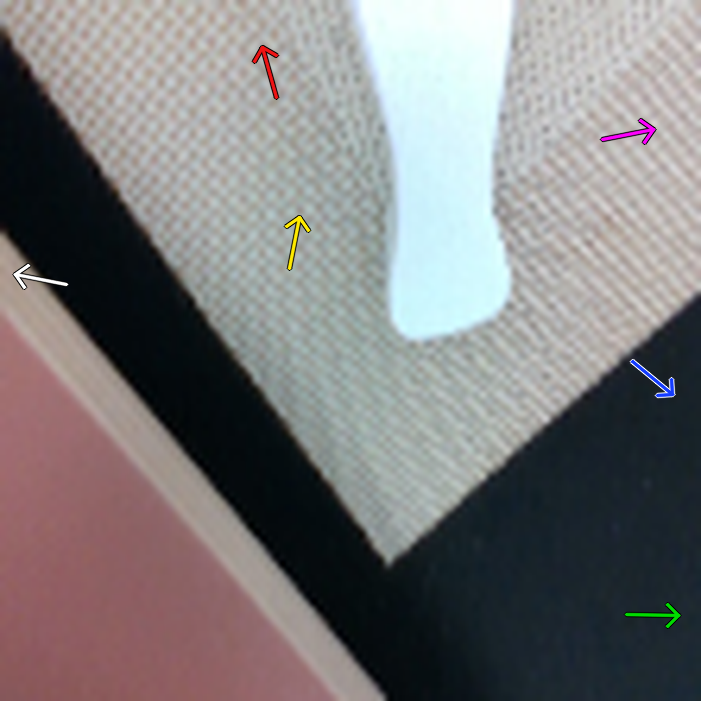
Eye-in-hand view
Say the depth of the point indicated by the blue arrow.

17.9 cm from the camera.

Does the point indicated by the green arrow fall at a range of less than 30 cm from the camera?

yes

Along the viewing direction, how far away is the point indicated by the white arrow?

It's 13.0 cm away.

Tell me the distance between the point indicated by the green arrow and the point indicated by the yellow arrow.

Best guess: 13.1 cm.

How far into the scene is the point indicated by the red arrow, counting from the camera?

Roughly 14.7 cm.

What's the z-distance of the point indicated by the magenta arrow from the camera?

The depth is 15.4 cm.

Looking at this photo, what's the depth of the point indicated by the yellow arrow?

16.1 cm.

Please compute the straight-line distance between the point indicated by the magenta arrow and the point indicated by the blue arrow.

It's about 5.0 cm.

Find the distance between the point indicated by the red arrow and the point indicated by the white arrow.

That's roughly 5.5 cm.

